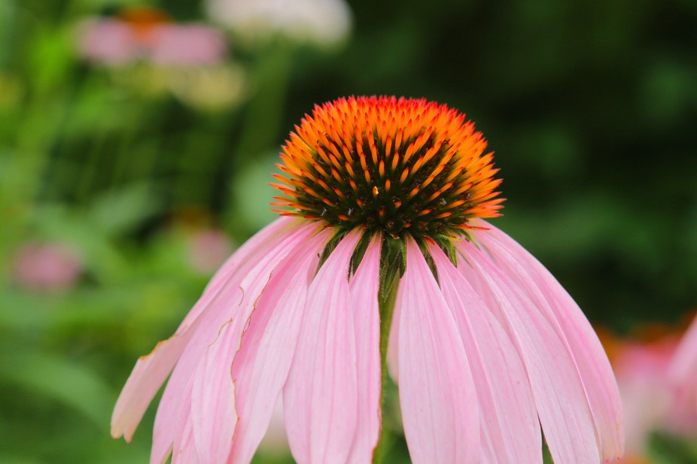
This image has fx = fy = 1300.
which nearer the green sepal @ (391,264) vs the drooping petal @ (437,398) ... the drooping petal
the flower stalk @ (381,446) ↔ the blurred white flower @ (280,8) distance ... 46 cm
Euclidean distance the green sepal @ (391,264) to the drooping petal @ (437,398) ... 3 cm
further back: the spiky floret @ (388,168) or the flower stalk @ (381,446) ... the spiky floret
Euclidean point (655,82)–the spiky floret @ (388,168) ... 65 cm
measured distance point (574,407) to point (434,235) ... 4 cm
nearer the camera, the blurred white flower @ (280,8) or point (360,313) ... point (360,313)
